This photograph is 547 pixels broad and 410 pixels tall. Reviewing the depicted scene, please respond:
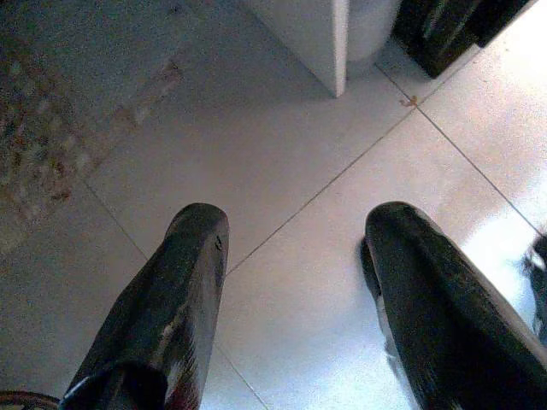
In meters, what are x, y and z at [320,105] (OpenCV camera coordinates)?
(0.080, -0.177, 0.624)

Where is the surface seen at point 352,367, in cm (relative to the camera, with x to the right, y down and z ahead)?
(13.6, 29.1, 61.8)

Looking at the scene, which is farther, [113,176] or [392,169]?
[113,176]

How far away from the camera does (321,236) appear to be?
62.5 cm

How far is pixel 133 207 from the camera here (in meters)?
0.696

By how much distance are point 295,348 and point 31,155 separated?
2.213 ft

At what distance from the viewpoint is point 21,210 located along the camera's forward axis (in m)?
0.751

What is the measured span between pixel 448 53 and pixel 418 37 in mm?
58

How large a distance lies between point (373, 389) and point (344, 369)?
0.059 m

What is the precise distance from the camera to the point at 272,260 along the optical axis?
2.106 ft

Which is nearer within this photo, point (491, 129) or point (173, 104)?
point (491, 129)

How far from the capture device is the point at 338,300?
0.620 metres

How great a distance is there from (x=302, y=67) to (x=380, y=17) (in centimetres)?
20.9

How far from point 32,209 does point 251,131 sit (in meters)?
0.509

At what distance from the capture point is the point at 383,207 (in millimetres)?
100

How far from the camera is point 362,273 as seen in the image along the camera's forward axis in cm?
61.2

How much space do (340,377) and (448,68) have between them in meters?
0.574

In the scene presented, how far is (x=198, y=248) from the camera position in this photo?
2.98 inches

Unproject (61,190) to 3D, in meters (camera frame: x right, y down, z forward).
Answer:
(-0.450, -0.030, 0.728)

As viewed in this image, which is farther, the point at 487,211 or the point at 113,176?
the point at 113,176

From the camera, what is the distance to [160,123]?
68.1 cm
